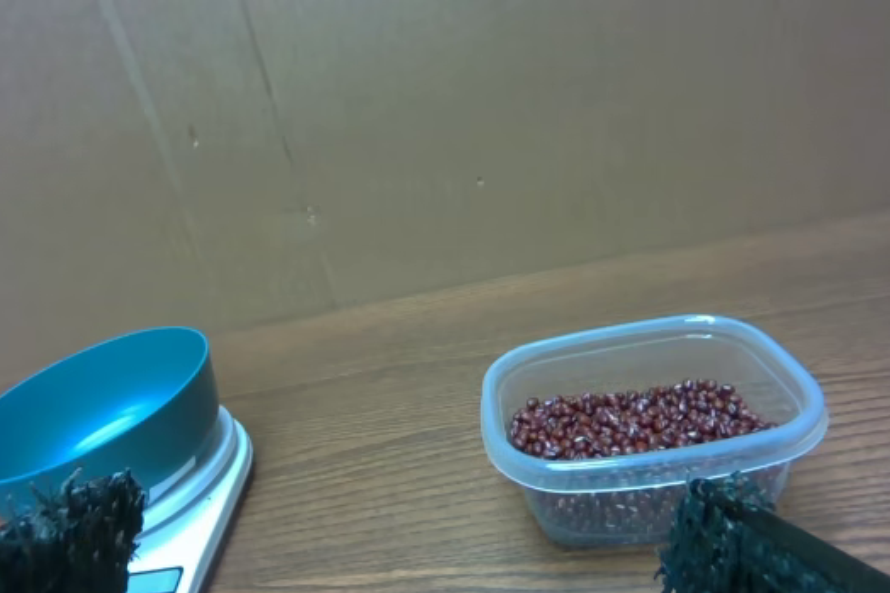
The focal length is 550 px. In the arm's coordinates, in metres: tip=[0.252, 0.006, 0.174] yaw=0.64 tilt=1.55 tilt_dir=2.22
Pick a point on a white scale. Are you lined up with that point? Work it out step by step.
White scale: at (196, 498)
Going straight down, the gripper lands: below the image
Offset right in the image ≈ -0.183 m
Offset up in the image ≈ 0.195 m
Image right, in the arm's axes = (cos(yaw), sin(yaw)) = (cos(0.64), sin(0.64)) = (0.802, 0.597)
Image up, in the arm's axes = (-sin(yaw), cos(yaw)) = (-0.597, 0.802)
Move = offset right · image right + offset up · image up = -0.183 · (0.802, 0.597) + 0.195 · (-0.597, 0.802) = (-0.263, 0.047) m
New position = tip + move = (0.252, 0.006) + (-0.263, 0.047) = (-0.011, 0.053) m
Distance to move = √((-0.263)² + 0.047²) = 0.267 m
Lined up (within 0.02 m)? 0.267 ≥ 0.02, so no
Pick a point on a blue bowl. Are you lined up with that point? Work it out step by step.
Blue bowl: at (112, 413)
Going straight down, the gripper lands: below the image
Offset right in the image ≈ -0.276 m
Offset up in the image ≈ 0.280 m
Image right, in the arm's axes = (cos(yaw), sin(yaw)) = (cos(0.64), sin(0.64)) = (0.802, 0.597)
Image up, in the arm's axes = (-sin(yaw), cos(yaw)) = (-0.597, 0.802)
Move = offset right · image right + offset up · image up = -0.276 · (0.802, 0.597) + 0.280 · (-0.597, 0.802) = (-0.389, 0.060) m
New position = tip + move = (0.252, 0.006) + (-0.389, 0.060) = (-0.137, 0.066) m
Distance to move = √((-0.389)² + 0.060²) = 0.394 m
Lined up (within 0.02 m)? 0.394 ≥ 0.02, so no
